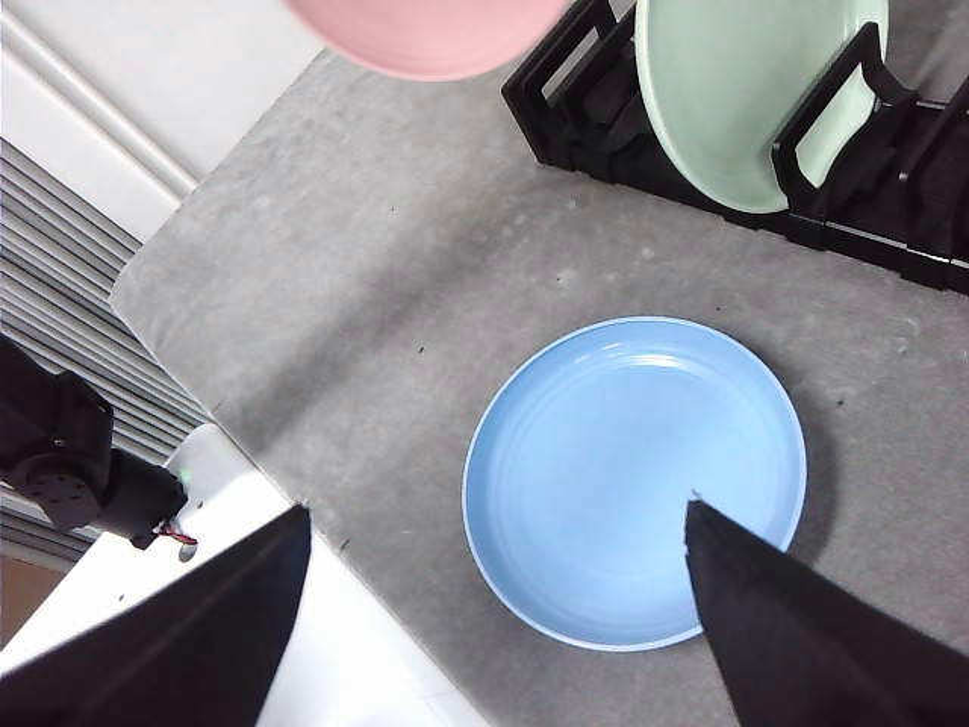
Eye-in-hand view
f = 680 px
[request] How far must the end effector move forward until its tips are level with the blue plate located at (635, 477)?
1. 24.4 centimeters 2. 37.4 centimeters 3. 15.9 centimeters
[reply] 1. 24.4 centimeters
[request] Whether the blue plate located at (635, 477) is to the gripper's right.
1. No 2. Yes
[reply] 2. Yes
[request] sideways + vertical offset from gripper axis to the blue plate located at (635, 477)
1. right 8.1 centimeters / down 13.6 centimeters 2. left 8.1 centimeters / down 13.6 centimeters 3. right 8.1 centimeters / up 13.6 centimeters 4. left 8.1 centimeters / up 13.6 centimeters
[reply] 1. right 8.1 centimeters / down 13.6 centimeters
